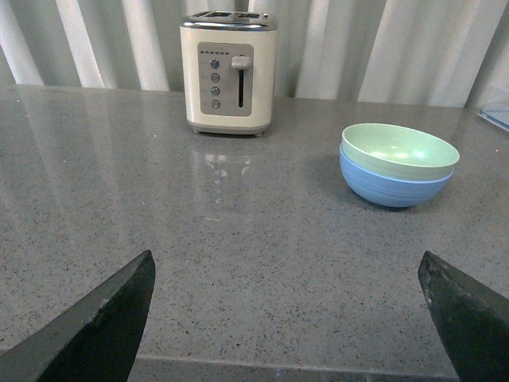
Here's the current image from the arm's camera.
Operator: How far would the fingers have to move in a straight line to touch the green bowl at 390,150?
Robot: Roughly 15.6in.
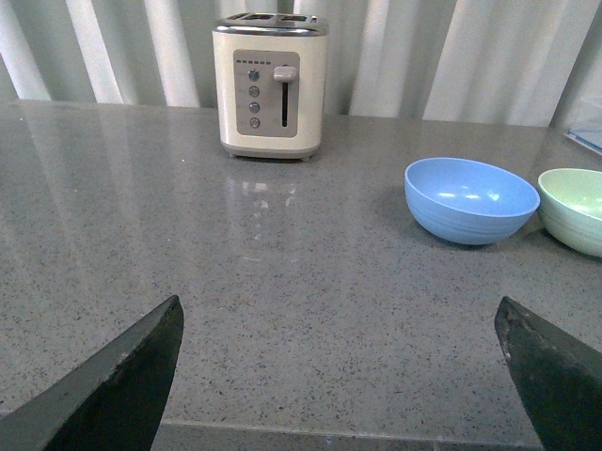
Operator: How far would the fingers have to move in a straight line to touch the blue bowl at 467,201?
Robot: Roughly 15.4in.
